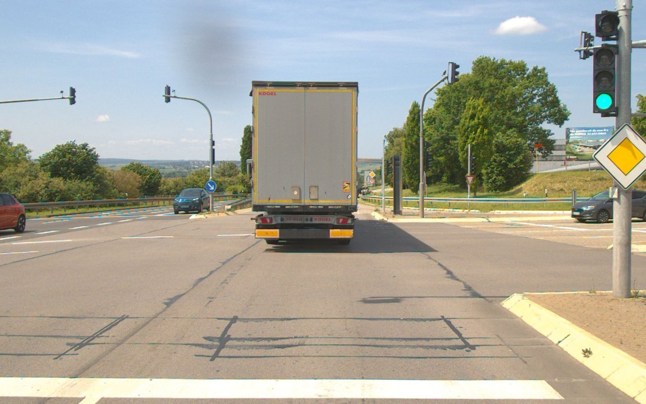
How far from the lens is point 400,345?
6.61 metres

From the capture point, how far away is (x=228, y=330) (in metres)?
7.30

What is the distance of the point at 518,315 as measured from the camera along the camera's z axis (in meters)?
8.07

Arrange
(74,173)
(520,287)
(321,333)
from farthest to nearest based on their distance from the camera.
(74,173) → (520,287) → (321,333)

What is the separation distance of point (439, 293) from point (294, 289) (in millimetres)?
2230

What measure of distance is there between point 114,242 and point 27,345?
519 inches

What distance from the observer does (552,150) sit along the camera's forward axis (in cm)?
7038

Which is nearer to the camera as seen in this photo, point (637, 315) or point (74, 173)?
point (637, 315)

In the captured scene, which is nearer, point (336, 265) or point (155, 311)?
point (155, 311)

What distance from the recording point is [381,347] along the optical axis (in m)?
6.49

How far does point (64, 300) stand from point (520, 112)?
6447 cm

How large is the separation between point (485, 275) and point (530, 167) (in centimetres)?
4971

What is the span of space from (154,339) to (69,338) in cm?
88

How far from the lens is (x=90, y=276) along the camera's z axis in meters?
11.7

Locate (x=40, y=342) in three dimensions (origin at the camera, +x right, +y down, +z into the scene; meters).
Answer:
(-2.84, 1.35, 6.70)

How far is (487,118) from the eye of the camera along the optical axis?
52.8m

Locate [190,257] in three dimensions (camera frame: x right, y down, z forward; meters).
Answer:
(-3.01, 1.19, 15.00)

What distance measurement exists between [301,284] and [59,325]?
4.14 metres

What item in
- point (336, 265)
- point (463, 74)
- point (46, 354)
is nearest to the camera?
point (46, 354)

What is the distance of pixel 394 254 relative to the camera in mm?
15926

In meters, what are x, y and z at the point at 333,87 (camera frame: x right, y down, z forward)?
(0.25, -2.53, 15.18)

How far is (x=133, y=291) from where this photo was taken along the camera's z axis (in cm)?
995

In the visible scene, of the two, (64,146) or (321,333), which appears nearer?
(321,333)
